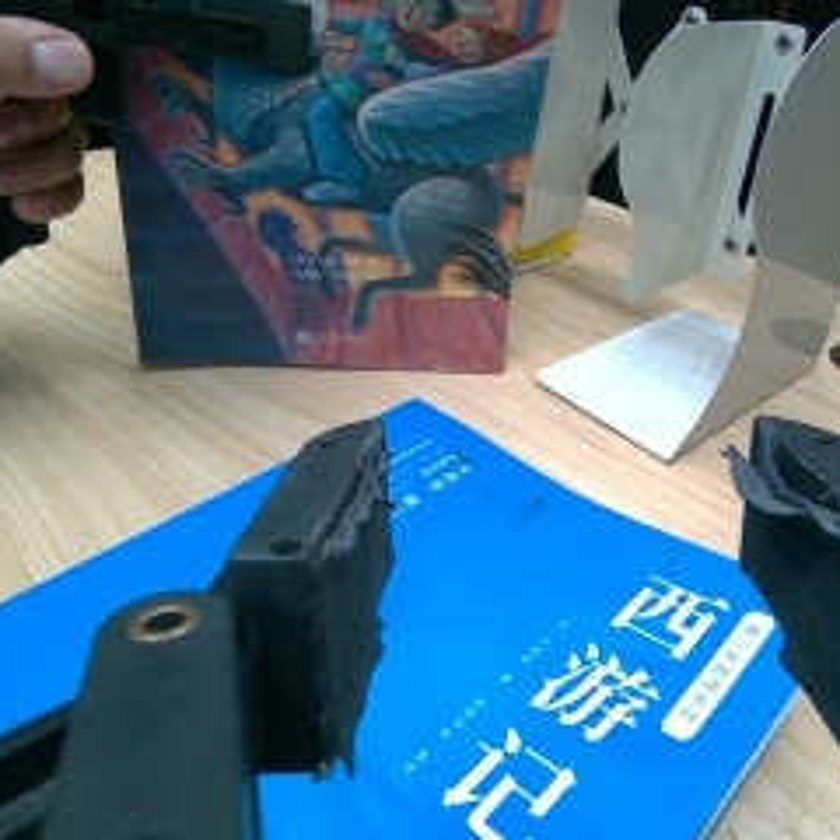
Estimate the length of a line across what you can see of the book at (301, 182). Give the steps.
Physical size ~ 16.5 cm
Edge pixels: (119, 178), (522, 187)
Size in pixels = sqrt((522 - 119)**2 + (187 - 178)**2) = 403 px
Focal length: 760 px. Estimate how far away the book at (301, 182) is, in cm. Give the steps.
Distance = focal length * physical size / size in pixels = 760 * 16.5 / 403 = 31.1 cm
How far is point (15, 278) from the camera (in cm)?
40.6
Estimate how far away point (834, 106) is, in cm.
27.5
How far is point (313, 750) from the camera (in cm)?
7.3
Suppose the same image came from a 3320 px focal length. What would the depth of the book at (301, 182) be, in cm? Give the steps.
Distance = focal length * physical size / size in pixels = 3320 * 16.5 / 403 = 135.9 cm
